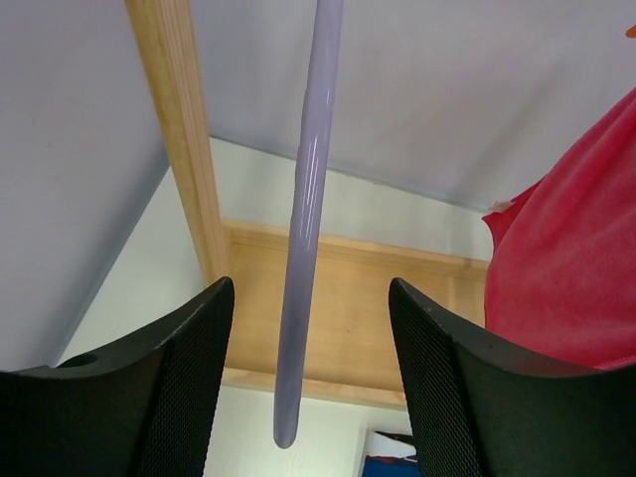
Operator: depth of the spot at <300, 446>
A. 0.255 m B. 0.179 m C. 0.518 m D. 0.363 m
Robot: C. 0.518 m
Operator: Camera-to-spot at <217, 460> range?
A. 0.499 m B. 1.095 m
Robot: A. 0.499 m
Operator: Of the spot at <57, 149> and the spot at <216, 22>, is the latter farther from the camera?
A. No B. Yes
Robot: B. Yes
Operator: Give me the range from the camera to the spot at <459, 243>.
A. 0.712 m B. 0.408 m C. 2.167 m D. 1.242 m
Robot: A. 0.712 m
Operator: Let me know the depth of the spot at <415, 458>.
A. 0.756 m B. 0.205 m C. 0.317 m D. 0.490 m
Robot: D. 0.490 m
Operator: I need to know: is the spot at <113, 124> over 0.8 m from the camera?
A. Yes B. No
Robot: B. No
